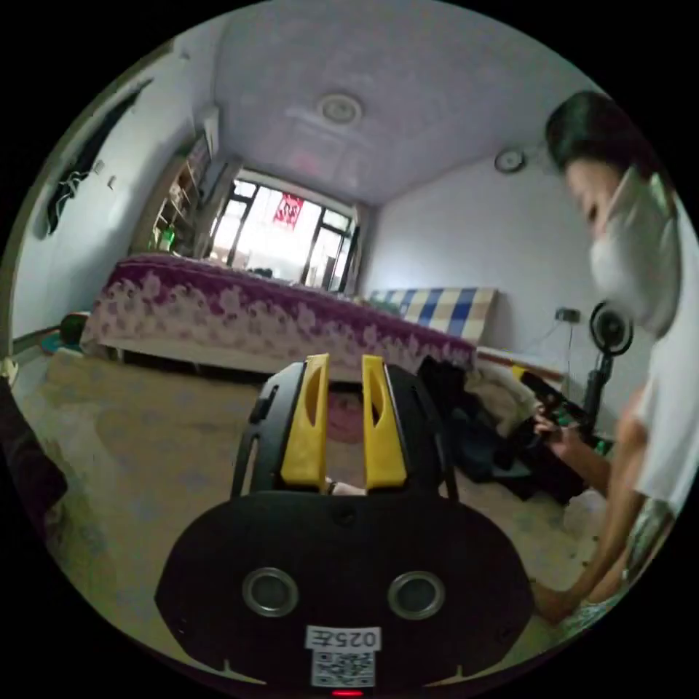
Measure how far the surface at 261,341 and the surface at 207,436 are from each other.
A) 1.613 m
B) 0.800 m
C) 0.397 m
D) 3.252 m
C)
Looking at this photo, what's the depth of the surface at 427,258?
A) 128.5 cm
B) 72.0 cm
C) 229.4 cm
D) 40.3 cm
C)
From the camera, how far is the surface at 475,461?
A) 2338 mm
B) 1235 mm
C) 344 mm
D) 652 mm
D)
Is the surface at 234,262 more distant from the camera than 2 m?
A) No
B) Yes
B)
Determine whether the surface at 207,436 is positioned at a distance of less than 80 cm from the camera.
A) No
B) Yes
B)
